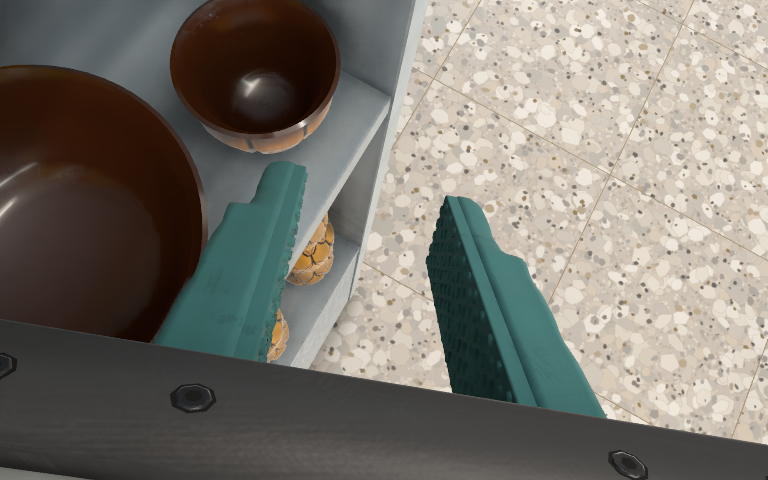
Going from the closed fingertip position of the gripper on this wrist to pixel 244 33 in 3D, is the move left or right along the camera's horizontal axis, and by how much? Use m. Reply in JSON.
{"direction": "left", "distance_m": 0.072}

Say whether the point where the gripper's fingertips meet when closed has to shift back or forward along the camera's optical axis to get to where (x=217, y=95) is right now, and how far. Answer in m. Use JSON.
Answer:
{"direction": "forward", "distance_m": 0.165}

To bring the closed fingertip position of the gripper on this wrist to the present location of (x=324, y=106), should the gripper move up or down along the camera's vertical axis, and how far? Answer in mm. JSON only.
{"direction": "up", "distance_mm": 60}

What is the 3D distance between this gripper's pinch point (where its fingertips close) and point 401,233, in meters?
1.033

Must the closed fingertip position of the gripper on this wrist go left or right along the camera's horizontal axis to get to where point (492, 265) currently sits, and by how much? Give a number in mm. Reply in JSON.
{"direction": "right", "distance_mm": 29}

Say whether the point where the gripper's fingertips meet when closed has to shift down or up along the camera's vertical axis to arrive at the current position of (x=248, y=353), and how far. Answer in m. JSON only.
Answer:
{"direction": "down", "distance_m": 0.024}

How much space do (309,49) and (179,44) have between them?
2.70 inches

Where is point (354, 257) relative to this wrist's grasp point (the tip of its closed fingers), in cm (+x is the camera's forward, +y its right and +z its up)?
(58.2, -3.2, -2.9)

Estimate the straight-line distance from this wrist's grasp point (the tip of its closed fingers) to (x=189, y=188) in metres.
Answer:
0.135

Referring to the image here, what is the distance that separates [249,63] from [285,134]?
3.19 inches

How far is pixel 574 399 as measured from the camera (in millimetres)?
101

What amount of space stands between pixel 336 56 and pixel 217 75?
0.077 m

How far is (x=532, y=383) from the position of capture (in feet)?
0.335

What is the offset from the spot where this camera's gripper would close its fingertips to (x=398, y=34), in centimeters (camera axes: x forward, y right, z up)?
(13.2, 1.2, 9.9)

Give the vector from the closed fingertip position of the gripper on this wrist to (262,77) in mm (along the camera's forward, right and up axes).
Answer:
(182, -67, 89)

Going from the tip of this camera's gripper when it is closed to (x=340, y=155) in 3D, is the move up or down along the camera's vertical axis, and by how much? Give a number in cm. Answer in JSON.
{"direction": "up", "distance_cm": 4.3}

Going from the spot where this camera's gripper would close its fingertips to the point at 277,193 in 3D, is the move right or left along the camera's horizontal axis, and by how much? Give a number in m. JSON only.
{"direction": "left", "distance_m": 0.022}

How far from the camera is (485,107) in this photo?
1.302m

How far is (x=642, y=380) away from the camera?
118.8 centimetres

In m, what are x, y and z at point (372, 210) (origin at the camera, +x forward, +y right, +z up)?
(0.638, -0.012, 0.030)
